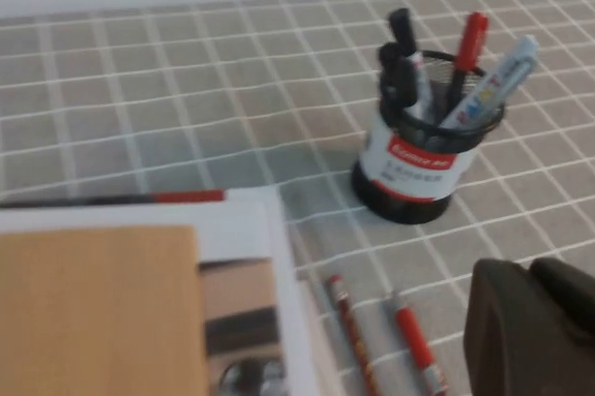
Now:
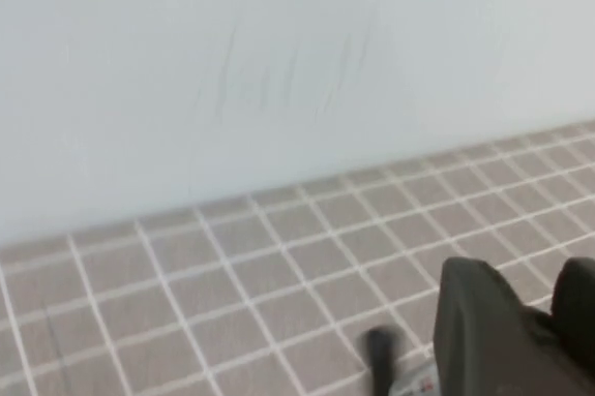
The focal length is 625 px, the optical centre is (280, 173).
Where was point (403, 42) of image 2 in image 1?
out of view
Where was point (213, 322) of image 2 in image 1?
[325, 55]
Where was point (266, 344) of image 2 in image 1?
[361, 71]
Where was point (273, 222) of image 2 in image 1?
[370, 4]
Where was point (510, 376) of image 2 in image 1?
on the gripper
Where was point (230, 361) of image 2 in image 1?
[336, 76]
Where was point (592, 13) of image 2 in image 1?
out of view
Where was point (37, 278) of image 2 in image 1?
[209, 21]
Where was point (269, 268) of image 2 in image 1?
[365, 30]
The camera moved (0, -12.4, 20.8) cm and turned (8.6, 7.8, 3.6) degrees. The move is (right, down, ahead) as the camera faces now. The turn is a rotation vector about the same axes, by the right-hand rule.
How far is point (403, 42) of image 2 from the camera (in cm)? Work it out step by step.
In image 1: out of view, so can't triangulate
Depth by eye: about 52.6 cm
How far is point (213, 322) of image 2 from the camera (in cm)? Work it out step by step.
In image 1: (325, 55)
Lens distortion: small
Without the rotation = (325, 55) rotated by (-8.6, -7.8, -3.6) degrees = (235, 150)
Parallax in y = 150 - 322 = -172 px
Pixels from centre = 150 - 173 = -23 px
Depth = (focal length * move down - pixels from centre * move ahead) / parallax = (625 * (-12.4) - (-23) * 20.8) / (-172) = (-7750 - (-478.4)) / (-172) = -7271.6 / (-172) = 42.3 cm
